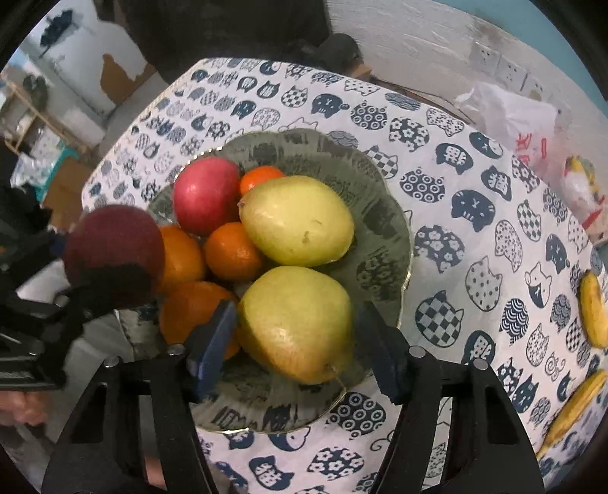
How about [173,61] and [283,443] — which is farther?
[173,61]

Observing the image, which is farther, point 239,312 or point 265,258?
point 265,258

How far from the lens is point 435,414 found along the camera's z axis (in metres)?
0.043

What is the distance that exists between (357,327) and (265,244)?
0.257ft

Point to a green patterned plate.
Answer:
(399, 227)

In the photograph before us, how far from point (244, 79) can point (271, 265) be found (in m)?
0.311

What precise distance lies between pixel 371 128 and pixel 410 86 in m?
0.668

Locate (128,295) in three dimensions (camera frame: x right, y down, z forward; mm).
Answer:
(-80, 24, 90)

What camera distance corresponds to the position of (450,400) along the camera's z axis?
119 millimetres

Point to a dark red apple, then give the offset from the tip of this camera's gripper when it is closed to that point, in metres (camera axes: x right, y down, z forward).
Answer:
(113, 243), offset (-0.092, -0.038, -0.037)

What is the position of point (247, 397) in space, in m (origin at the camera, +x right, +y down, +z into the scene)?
(-0.038, 0.122, 0.158)

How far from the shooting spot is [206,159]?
0.591 ft

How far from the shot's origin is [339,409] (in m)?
0.129

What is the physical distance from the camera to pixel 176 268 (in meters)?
0.165

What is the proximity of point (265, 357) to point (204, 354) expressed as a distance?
0.043 m

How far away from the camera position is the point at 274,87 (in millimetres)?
275

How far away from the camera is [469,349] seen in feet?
0.409

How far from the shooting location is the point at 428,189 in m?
0.173

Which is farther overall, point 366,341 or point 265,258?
point 265,258
